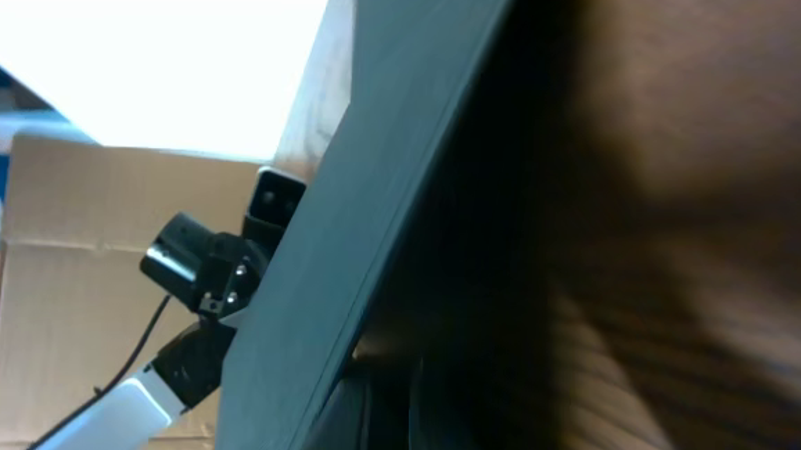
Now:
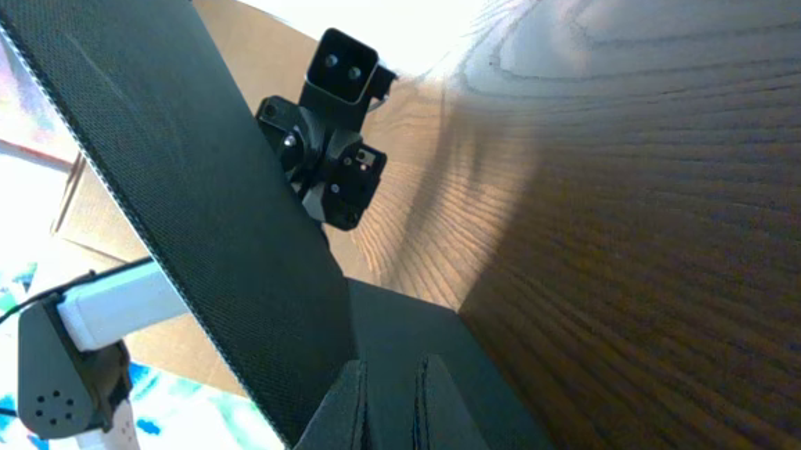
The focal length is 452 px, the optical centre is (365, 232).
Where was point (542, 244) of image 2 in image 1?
hidden
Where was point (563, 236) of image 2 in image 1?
hidden
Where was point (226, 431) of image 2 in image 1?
out of view
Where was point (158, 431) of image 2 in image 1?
out of view
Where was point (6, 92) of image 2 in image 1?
out of view
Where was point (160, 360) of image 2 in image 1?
out of view
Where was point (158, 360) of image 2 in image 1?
out of view
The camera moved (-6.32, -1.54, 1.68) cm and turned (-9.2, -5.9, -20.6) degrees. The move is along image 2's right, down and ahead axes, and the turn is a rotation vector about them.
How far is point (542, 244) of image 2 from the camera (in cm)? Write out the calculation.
Match in image 1: hidden, so can't triangulate
Estimated depth: about 23.1 cm
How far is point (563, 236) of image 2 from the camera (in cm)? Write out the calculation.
Match in image 1: hidden, so can't triangulate
Estimated depth: about 21.6 cm
